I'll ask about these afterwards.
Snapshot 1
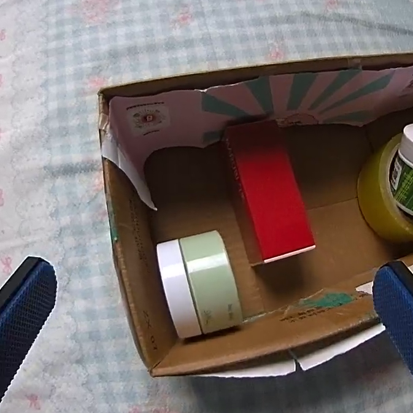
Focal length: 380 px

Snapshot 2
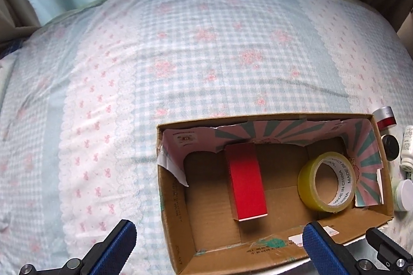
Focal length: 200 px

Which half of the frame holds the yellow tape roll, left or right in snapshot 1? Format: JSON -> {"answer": "right"}
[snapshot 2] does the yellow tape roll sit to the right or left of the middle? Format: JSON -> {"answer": "right"}
